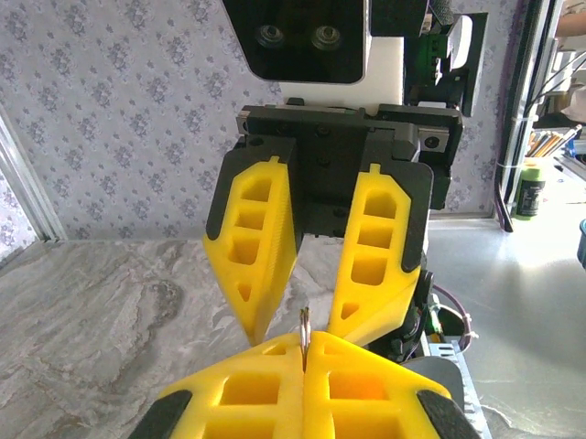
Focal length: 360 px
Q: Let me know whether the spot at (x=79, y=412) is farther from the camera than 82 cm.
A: No.
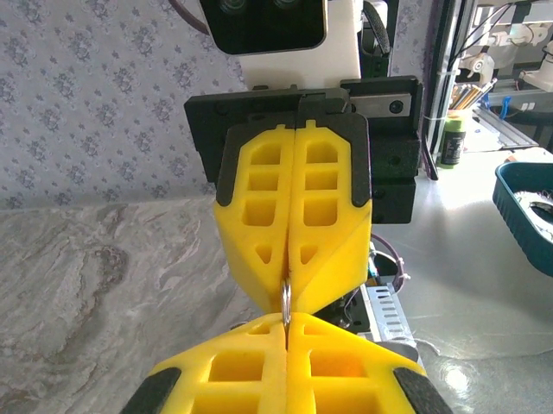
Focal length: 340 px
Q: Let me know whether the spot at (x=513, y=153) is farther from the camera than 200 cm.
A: No.
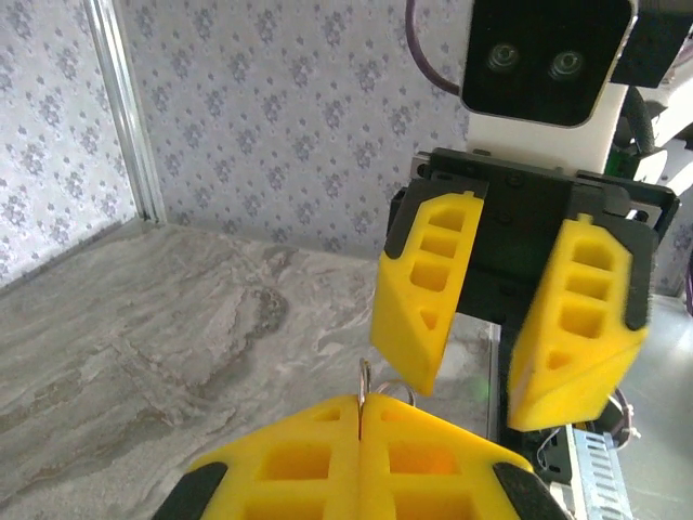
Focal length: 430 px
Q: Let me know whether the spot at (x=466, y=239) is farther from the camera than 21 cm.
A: No.
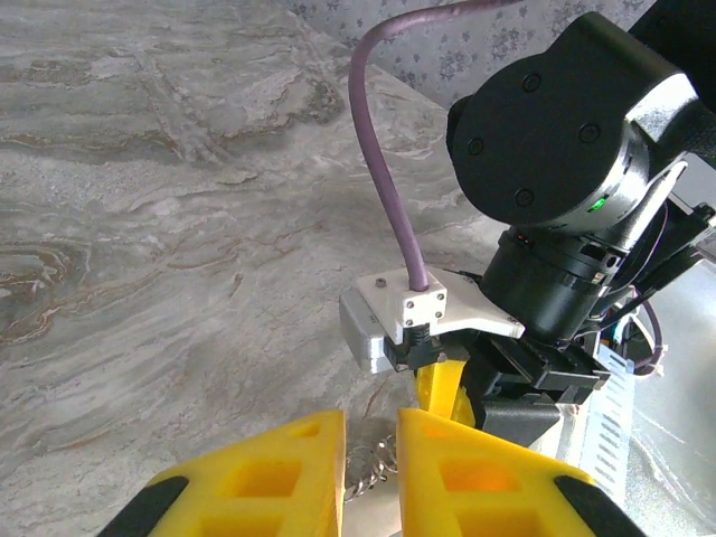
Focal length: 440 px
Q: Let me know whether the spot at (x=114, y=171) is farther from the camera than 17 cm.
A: Yes.
